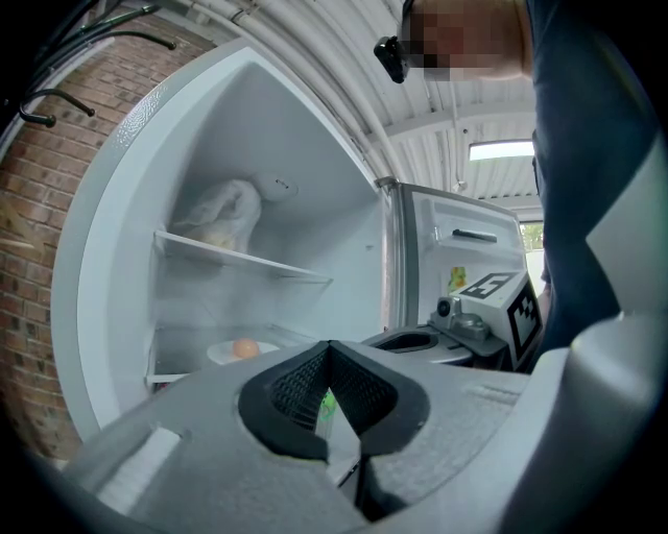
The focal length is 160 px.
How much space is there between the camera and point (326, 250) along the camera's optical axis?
49.8cm

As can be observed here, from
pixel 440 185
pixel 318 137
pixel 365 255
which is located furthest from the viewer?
pixel 440 185

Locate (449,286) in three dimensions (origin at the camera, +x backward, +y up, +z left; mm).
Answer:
(-295, -45, -249)

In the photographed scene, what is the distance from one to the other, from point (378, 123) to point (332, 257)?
1420 mm

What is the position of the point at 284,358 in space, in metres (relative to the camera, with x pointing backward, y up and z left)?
(-0.081, -0.053, 0.029)

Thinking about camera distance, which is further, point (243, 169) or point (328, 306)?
point (328, 306)

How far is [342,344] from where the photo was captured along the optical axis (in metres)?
0.098

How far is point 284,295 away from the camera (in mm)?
566

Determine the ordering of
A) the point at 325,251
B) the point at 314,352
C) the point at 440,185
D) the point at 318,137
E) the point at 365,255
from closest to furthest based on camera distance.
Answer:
the point at 314,352, the point at 318,137, the point at 365,255, the point at 325,251, the point at 440,185

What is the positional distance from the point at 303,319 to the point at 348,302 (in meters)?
0.176

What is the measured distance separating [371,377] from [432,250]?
1.146 feet

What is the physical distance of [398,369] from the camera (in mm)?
67

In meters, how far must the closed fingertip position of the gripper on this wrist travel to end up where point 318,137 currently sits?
0.318

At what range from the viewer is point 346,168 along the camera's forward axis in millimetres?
317

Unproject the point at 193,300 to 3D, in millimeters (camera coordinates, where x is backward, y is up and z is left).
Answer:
(-366, -104, 412)

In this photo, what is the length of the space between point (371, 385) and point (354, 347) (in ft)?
0.097

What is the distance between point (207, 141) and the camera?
0.678 feet

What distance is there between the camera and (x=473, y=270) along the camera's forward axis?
28.8 centimetres

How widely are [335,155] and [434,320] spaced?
0.332 m

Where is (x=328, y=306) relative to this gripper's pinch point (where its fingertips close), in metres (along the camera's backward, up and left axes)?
(-0.347, -0.067, 0.026)

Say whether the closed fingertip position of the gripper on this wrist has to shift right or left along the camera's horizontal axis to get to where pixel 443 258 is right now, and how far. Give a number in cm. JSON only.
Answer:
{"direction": "right", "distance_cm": 23.9}

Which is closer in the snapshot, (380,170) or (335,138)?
(335,138)

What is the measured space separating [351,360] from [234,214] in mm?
382

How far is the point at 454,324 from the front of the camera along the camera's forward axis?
0.122 meters

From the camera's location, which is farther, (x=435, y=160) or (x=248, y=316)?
(x=435, y=160)

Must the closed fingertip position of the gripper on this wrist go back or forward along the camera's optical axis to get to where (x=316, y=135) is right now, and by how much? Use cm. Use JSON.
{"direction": "forward", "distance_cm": 12.6}

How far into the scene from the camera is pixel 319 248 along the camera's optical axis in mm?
513
